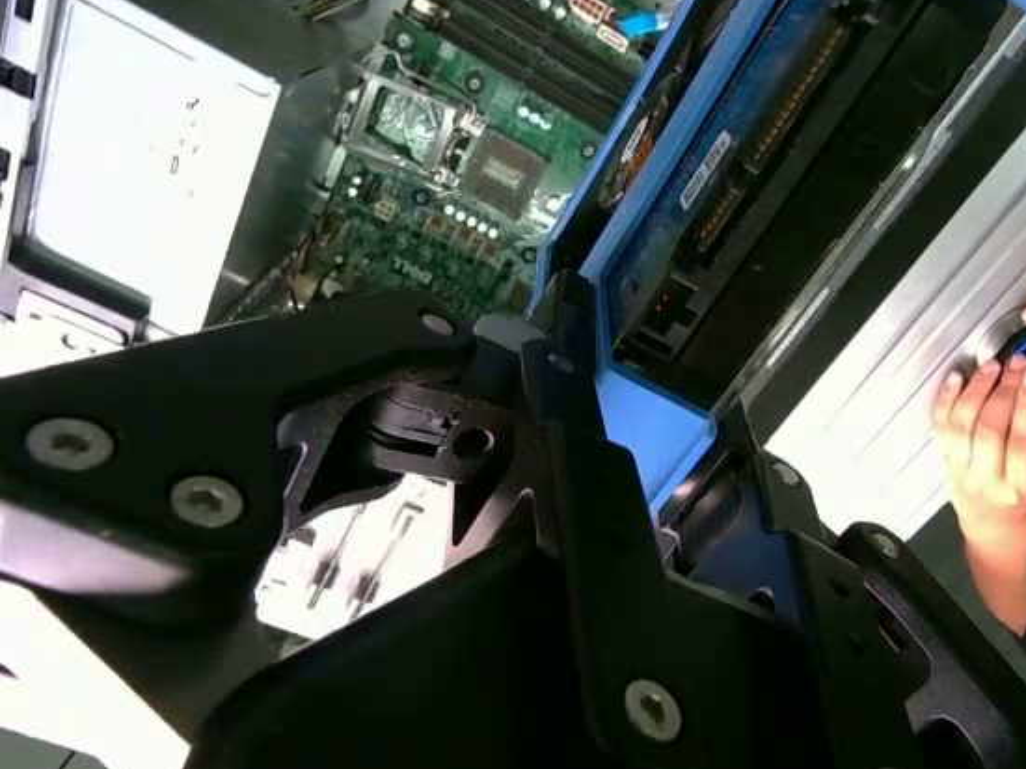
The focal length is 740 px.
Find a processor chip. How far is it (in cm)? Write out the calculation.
Position in the image: (503, 175)
Endpoints: (471, 157), (533, 191)
Span in pixels = √((533 - 471)² + (191 - 157)²) = 71 px
Physical span ≈ 4.1 cm
Distance from the camera = focal length · physical span / span in pixels = 740 · 4.1 / 71 = 42.7 cm
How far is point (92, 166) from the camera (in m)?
0.301
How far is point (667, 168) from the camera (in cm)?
14.8
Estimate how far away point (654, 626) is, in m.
0.075
